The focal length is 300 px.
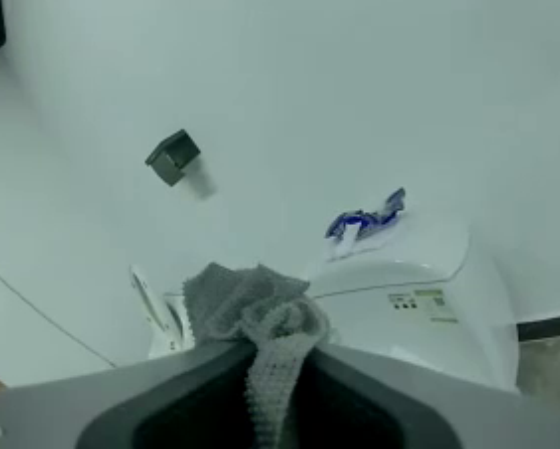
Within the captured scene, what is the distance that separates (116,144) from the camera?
1.254 metres

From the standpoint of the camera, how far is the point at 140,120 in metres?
1.068

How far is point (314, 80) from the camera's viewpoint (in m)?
0.648

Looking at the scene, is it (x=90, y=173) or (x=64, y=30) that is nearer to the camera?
(x=64, y=30)

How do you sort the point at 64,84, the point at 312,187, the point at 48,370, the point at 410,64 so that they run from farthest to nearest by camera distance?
the point at 48,370
the point at 64,84
the point at 312,187
the point at 410,64

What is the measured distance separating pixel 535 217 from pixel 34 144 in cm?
240.1

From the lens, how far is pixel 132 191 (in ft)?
4.710

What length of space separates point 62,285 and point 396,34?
6.518ft

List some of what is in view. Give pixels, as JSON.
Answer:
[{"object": "grey knitted cloth", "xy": [263, 330]}]

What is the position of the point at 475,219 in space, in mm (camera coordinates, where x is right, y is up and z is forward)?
(468, 4, 645)

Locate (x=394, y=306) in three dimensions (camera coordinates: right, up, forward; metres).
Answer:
(0.202, -0.150, 0.513)

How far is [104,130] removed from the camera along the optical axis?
4.076 feet

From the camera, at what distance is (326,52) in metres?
0.593

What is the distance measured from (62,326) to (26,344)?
231mm

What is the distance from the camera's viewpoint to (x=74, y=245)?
1639 mm

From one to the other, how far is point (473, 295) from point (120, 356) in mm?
1930

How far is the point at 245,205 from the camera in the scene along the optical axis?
1048 mm

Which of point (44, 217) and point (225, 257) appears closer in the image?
point (225, 257)
